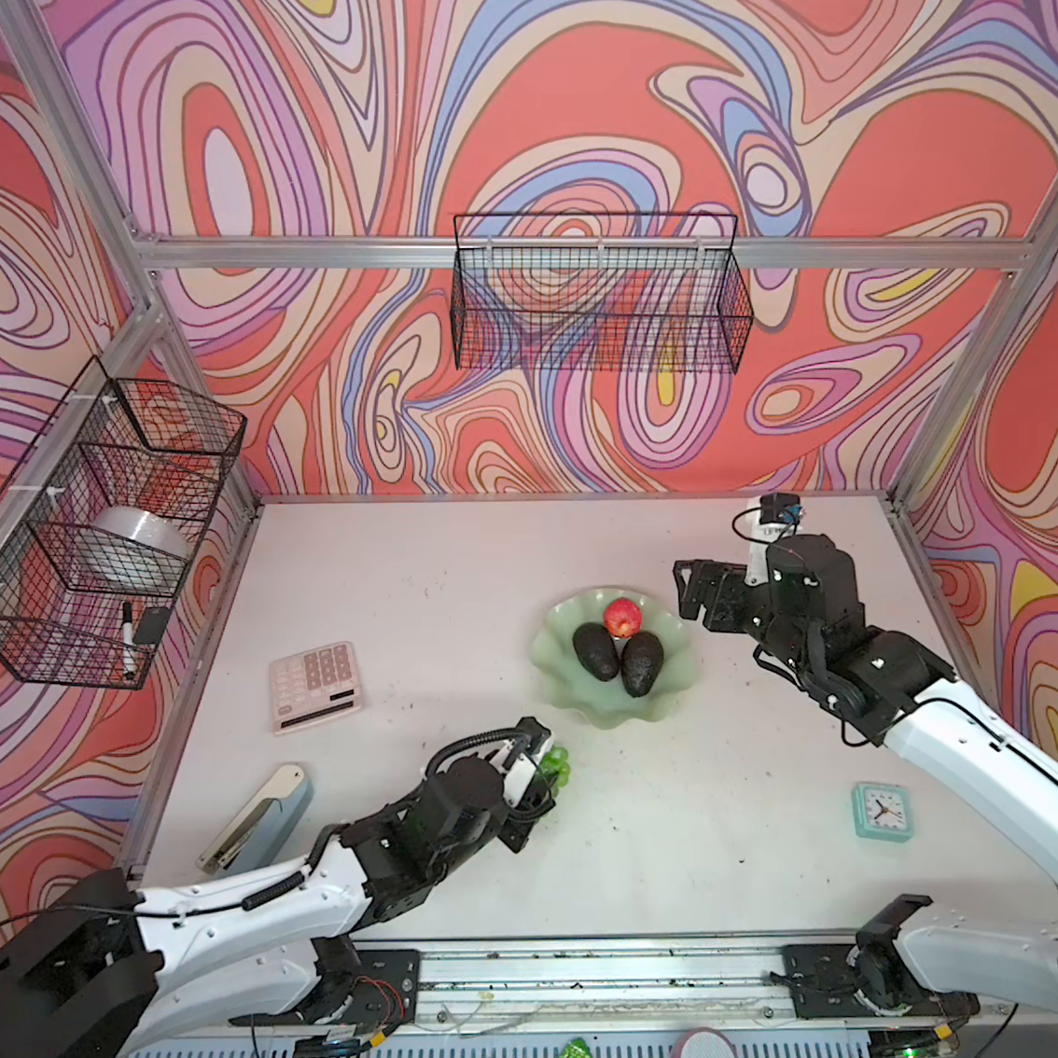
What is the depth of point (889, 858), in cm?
84.9
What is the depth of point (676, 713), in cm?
97.4
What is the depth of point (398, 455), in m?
1.206
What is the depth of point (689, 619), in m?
0.715
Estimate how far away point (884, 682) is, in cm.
52.9
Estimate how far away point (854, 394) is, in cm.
113.1
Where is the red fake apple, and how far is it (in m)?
(623, 619), 0.983 m
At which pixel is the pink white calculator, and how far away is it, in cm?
(327, 685), 96.9 cm
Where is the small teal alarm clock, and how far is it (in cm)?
(883, 811), 85.7 cm
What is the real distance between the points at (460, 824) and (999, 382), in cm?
100.1
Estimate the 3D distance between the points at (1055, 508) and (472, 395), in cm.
84.8
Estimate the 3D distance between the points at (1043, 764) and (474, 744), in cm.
42.1
